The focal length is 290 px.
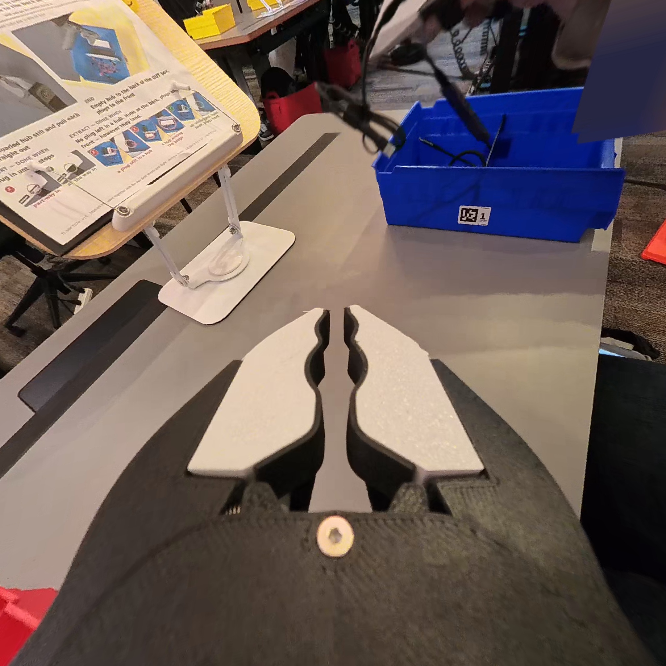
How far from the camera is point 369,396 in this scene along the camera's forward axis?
0.264 feet

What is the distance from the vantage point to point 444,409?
0.08 metres

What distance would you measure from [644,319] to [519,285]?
1.06m

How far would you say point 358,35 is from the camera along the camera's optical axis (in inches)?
134.80

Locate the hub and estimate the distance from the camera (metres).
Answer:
(462, 103), 0.362 metres

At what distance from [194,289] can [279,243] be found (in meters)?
0.17

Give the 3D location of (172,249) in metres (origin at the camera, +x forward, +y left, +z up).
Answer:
(0.598, 0.325, 0.169)

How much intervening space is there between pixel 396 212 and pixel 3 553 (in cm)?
63.9

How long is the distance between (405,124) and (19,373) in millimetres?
743

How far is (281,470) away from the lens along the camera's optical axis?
0.07 meters

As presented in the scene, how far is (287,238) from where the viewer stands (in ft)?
1.72

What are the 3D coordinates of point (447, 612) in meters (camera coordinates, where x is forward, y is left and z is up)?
(0.041, -0.016, -0.039)

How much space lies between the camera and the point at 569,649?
0.04 meters

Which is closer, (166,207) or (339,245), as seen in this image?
(166,207)

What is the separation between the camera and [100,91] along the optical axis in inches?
13.59

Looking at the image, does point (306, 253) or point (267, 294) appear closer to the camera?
point (267, 294)

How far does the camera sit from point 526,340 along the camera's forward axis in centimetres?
32.1

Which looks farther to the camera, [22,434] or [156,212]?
[22,434]
